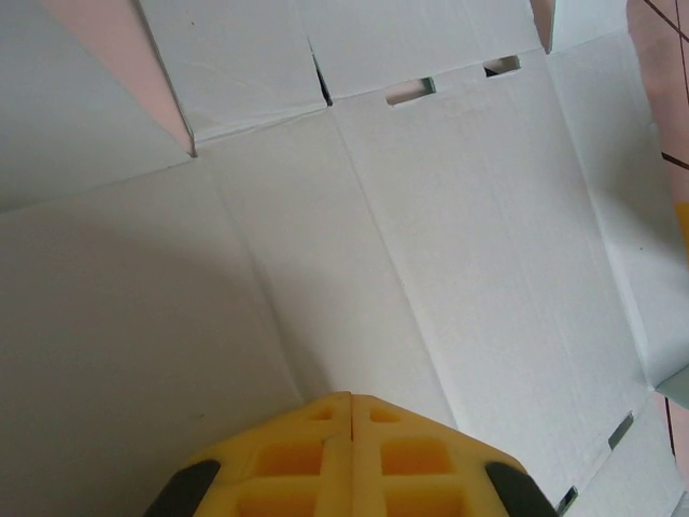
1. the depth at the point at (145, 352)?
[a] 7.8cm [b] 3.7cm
[a]
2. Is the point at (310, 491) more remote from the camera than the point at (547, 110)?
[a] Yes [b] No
[b]
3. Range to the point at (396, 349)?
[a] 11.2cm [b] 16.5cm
[a]
